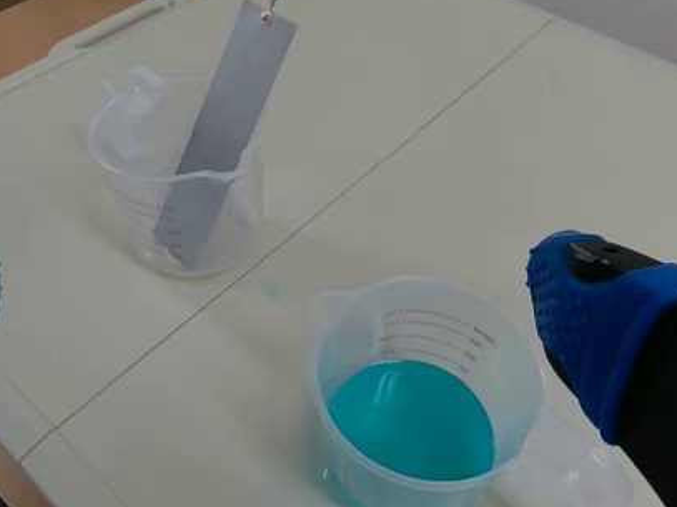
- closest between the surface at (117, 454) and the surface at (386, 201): The surface at (117, 454)
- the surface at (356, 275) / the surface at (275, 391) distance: 3.5 inches
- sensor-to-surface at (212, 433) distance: 13.0 inches
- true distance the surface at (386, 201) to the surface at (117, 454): 8.9 inches
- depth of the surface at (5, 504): 12.1 inches
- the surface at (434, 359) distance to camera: 12.5 inches
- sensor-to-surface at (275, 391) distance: 13.6 inches
